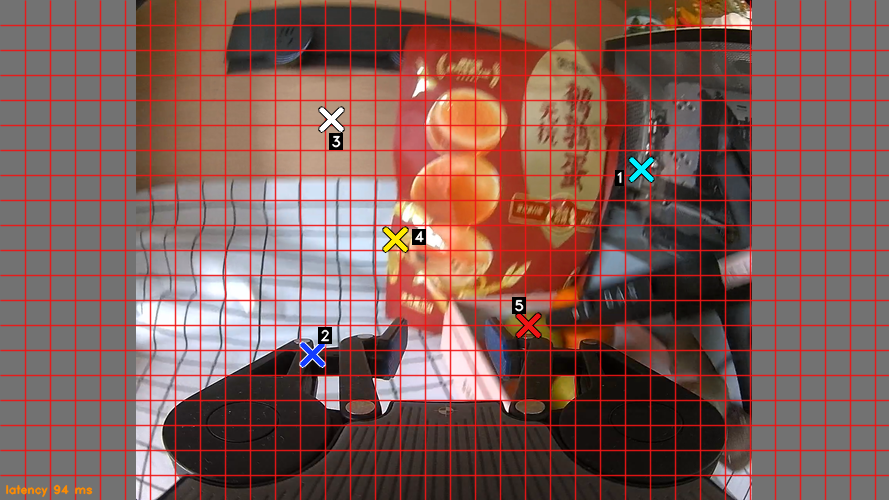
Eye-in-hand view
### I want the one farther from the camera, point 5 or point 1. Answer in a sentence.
I think point 1.

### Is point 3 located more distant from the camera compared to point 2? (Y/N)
Y

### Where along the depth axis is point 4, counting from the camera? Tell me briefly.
About 31.8 cm from the camera.

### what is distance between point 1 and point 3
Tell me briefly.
40.4 cm or so.

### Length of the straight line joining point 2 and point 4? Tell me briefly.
About 23.9 cm, straight-line.

